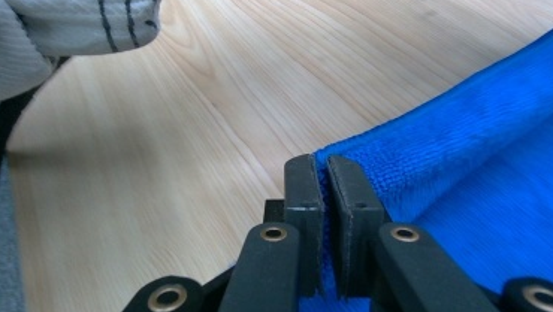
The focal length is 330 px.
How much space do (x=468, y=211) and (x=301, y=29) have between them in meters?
0.18

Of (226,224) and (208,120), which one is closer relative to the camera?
(226,224)

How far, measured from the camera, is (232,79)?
0.22 m

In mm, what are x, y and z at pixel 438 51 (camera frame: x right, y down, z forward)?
(113, -73, 221)

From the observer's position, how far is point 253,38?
24.6 centimetres

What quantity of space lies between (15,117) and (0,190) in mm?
50

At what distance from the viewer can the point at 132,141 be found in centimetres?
19.2

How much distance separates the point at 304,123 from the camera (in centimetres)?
19.1

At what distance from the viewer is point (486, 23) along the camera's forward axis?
23.7cm

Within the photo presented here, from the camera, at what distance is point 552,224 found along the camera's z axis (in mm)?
131

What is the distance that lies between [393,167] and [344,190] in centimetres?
3.7

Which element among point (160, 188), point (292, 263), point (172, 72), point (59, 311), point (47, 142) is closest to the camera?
point (292, 263)

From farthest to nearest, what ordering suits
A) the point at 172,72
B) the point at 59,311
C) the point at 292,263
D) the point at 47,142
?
the point at 172,72 > the point at 47,142 > the point at 59,311 > the point at 292,263

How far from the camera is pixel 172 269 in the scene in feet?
0.47

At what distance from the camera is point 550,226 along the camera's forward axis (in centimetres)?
13.0

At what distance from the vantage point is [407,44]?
0.23m

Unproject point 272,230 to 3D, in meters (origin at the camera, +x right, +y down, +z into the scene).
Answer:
(-0.001, 0.016, 0.072)

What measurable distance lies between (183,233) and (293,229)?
0.10 meters

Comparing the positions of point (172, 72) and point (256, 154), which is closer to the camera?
point (256, 154)

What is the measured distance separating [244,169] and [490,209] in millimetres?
119

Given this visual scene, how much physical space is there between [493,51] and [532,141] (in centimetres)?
8.3

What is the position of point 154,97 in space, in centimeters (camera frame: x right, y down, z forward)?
(-7.8, -3.8, 21.3)

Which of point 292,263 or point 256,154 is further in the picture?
point 256,154
